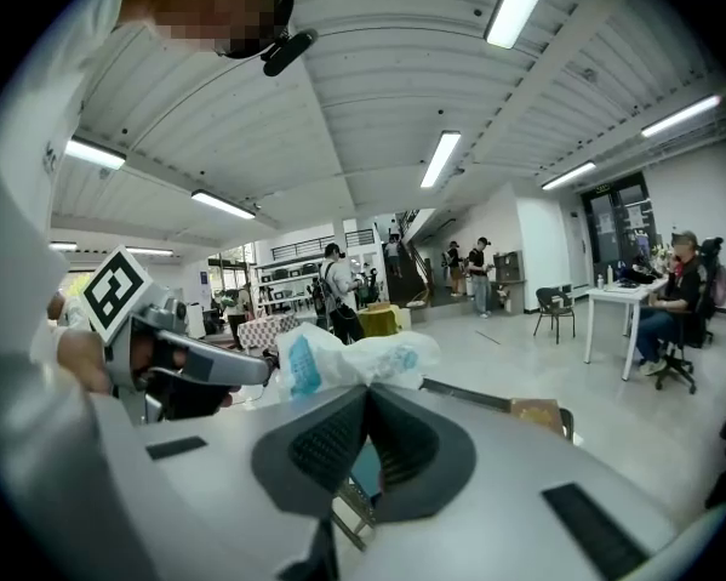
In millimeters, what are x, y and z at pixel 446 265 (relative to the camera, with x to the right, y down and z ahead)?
(2480, -766, 5127)

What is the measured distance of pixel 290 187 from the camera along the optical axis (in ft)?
8.45

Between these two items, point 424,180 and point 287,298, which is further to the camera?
point 287,298

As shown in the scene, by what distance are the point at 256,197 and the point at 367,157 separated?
2007mm

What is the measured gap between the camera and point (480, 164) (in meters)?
2.27

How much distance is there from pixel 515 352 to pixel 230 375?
8.971 feet

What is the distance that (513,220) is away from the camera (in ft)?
9.92

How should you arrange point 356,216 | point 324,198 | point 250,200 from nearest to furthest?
point 250,200 → point 324,198 → point 356,216

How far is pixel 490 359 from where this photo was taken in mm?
1860

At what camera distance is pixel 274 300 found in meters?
3.79

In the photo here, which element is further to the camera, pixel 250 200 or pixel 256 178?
pixel 250 200

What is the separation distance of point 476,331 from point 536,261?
6.607 feet

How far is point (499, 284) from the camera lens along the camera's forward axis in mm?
3409

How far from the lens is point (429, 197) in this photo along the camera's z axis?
3874 mm

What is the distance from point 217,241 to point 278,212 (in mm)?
2287

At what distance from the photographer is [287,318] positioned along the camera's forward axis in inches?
115.50

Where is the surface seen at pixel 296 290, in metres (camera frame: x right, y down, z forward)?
(-1.498, -0.003, 3.982)

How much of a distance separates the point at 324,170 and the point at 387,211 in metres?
1.96

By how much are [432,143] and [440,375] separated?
9.904ft

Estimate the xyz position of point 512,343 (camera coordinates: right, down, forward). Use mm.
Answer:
(2065, 732, 2055)

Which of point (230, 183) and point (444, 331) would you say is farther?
point (444, 331)

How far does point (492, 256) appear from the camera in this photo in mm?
3902

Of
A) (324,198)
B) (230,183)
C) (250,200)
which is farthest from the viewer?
(324,198)
